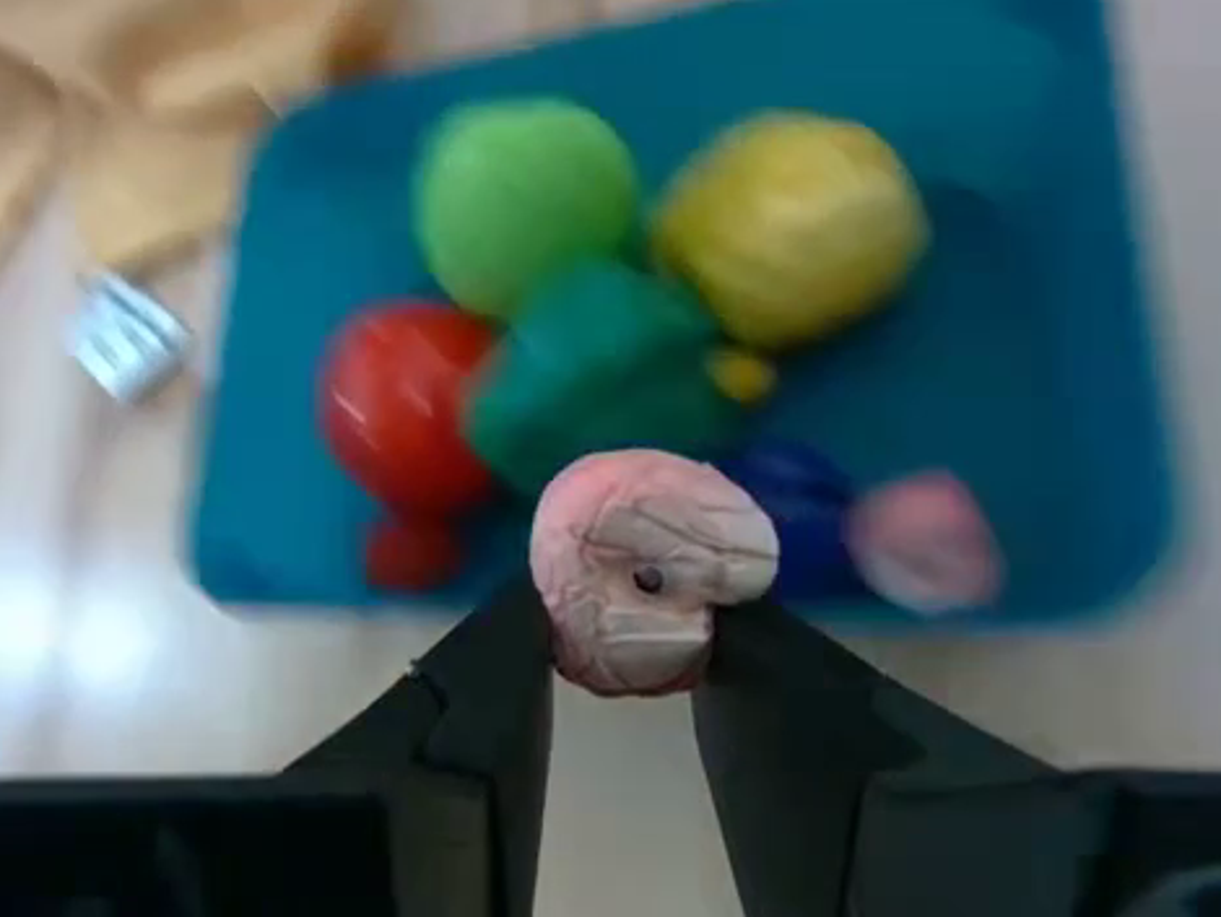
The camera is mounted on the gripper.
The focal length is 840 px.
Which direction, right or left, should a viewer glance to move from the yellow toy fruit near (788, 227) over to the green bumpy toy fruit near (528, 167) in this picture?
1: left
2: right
1
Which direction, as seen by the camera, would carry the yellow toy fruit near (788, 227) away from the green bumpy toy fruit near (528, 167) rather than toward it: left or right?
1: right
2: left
1
